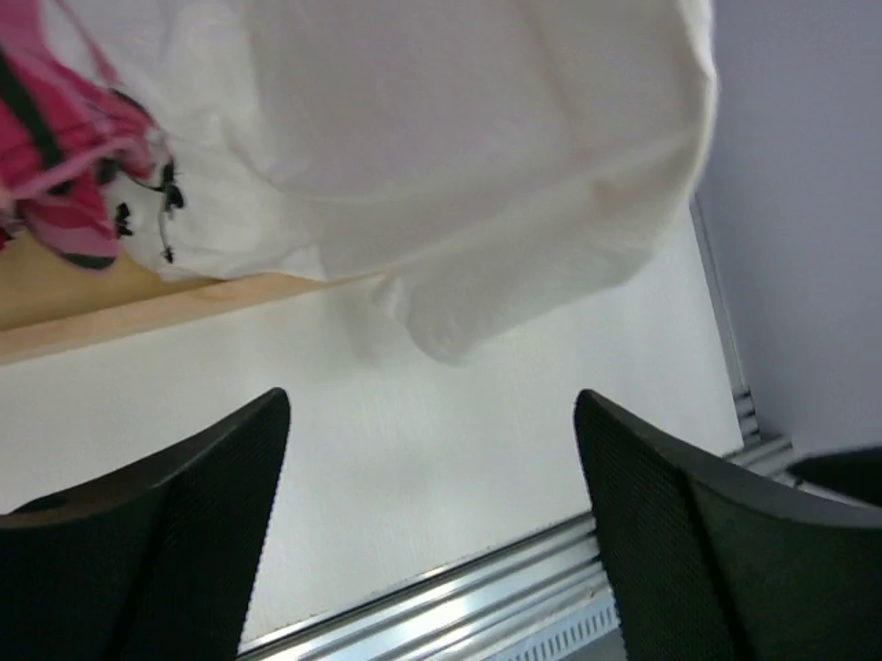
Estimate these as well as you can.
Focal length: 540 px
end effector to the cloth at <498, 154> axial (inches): 6.4
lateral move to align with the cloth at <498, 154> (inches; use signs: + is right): +1.3
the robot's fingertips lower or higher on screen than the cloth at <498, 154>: lower
